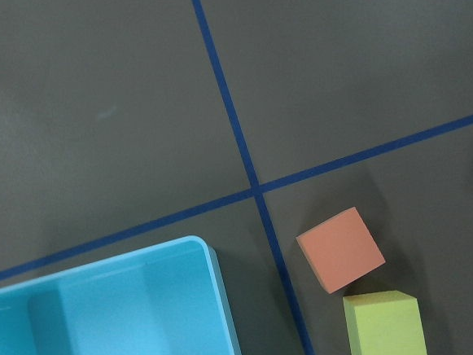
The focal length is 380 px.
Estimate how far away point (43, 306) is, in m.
0.43
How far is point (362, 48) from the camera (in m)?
0.45
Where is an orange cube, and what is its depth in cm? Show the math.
Pixel: (341, 252)
Opposite edges: (311, 266), (370, 233)
Apparent span = √((370 - 311)² + (266 - 233)²) = 68 px
Actual span ≈ 6.6 cm
Depth = focal length × actual span / apparent span = 380 × 6.6 / 68 = 36.9 cm
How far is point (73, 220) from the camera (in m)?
0.44
